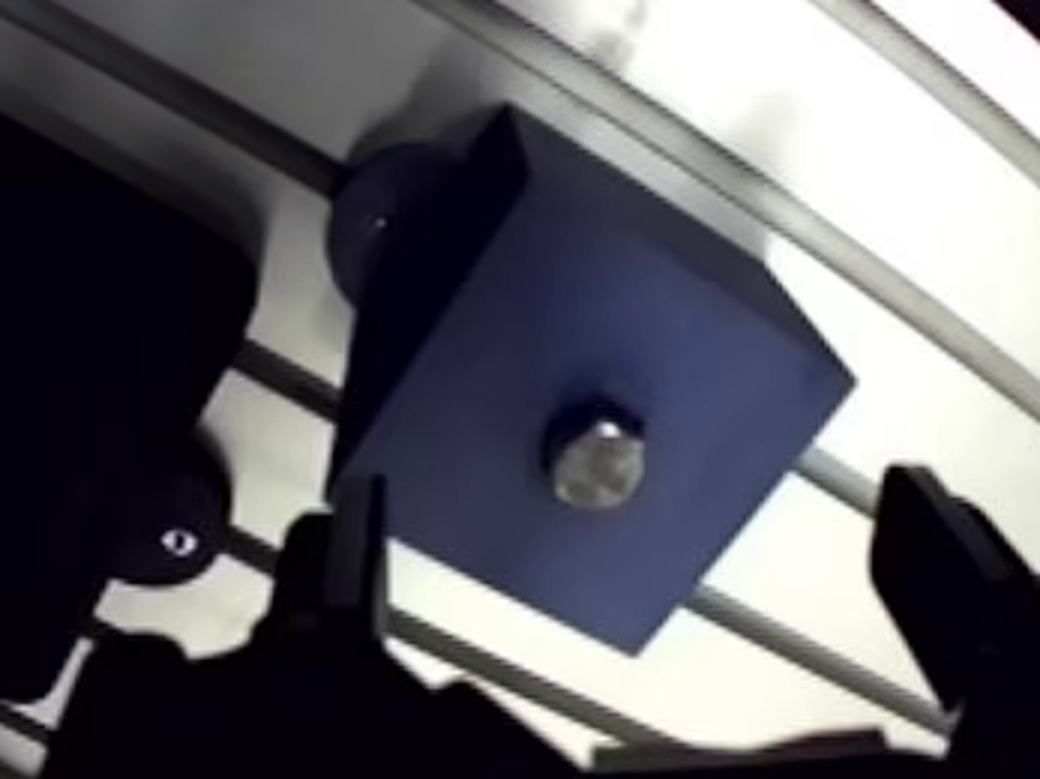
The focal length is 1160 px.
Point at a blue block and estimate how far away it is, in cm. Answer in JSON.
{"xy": [555, 301], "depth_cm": 20.1}
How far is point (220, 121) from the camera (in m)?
0.26
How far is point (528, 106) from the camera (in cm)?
25.6
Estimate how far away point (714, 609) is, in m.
0.32
